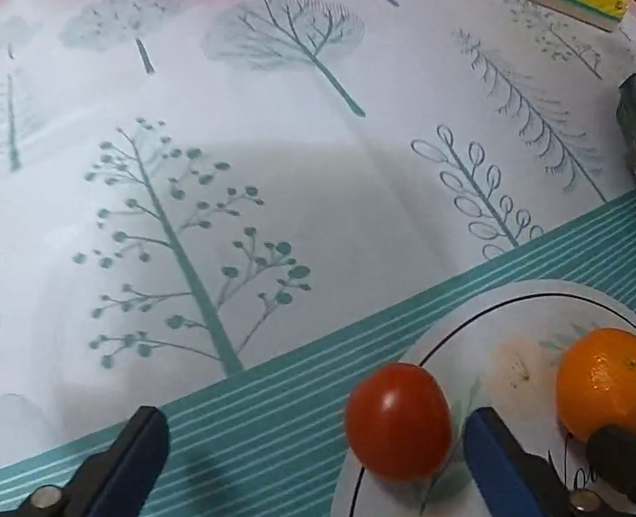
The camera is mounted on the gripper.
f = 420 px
[request] Is the tomato at (396, 422) or point (609, 100) the nearer one? Answer in a sentence.
[reply] The tomato at (396, 422) is closer.
[request] Is point (223, 359) or point (81, 67) the nearer one? Answer in a sentence.
[reply] Point (223, 359) is closer.
[request] Is point (215, 399) or point (453, 266) the nearer one? Answer in a sentence.
[reply] Point (215, 399) is closer.
